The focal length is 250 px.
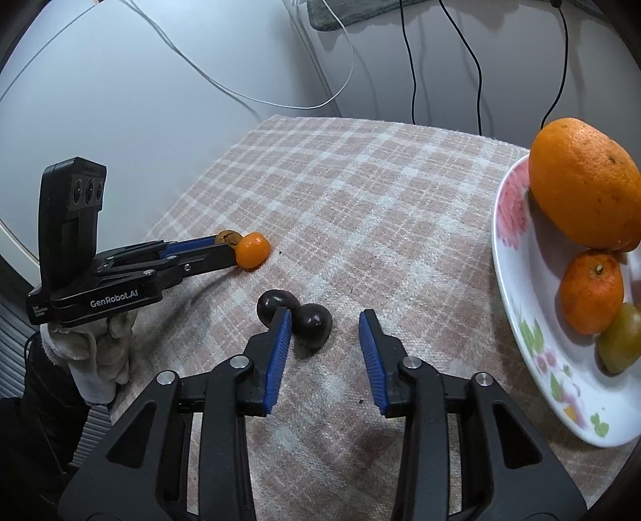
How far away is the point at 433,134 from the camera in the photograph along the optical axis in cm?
19.7

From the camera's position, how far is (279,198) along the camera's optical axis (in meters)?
0.218

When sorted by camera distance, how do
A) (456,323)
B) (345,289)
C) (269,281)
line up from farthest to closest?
(269,281) → (345,289) → (456,323)

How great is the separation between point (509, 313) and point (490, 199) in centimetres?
10.1

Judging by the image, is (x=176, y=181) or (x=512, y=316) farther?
(x=176, y=181)

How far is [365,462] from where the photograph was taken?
79 millimetres

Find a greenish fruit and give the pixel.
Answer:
[621, 339]

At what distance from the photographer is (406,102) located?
36.9 centimetres

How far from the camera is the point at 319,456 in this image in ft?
0.287

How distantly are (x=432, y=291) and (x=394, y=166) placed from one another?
114 millimetres

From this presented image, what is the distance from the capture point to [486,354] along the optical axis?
9.0 centimetres

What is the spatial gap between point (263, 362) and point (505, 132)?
0.438 meters

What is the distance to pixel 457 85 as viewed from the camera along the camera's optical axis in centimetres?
27.5

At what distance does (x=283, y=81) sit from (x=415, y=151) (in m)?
0.341

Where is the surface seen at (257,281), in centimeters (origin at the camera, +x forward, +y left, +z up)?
(16.9, 4.6, -2.0)

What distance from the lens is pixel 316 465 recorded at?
85 millimetres

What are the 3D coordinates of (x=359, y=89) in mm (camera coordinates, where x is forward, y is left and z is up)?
(408, -74, 326)

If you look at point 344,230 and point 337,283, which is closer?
point 337,283
